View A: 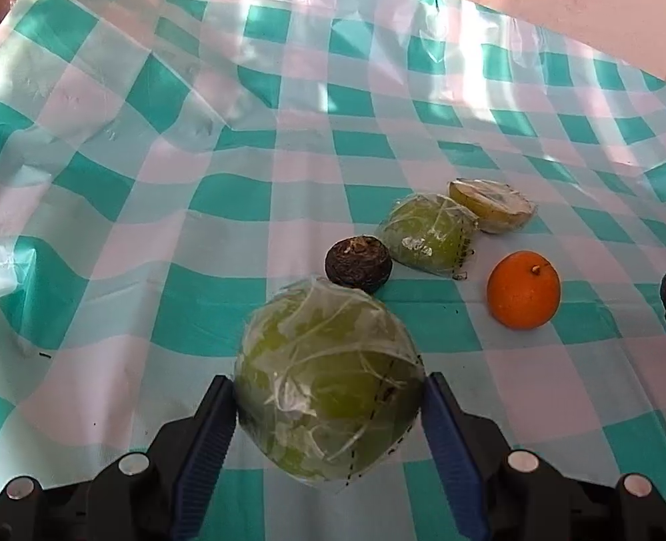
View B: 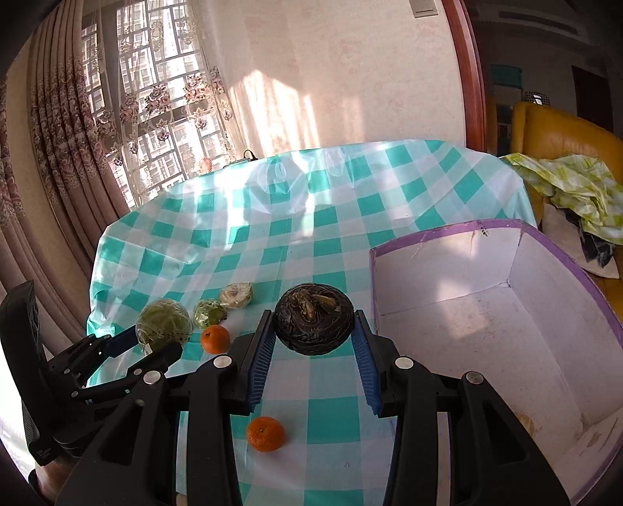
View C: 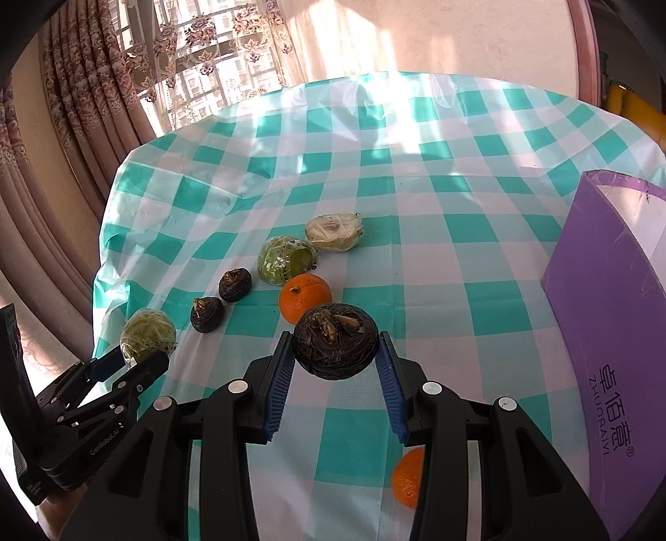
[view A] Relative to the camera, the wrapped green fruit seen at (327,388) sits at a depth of ten centimetres.
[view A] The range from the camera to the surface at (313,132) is forty centimetres.
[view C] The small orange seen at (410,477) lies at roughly ten centimetres from the camera.
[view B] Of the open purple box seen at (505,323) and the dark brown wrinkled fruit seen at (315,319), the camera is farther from the open purple box.
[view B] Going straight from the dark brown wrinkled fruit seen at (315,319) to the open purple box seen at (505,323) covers thirty centimetres.
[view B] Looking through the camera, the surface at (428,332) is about twenty-eight centimetres away.
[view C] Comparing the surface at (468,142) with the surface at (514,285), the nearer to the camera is the surface at (514,285).
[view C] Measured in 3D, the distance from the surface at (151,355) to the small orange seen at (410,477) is nineteen centimetres.
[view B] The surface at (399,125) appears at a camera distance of seventy-five centimetres.
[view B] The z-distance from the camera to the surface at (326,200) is fifty-nine centimetres.
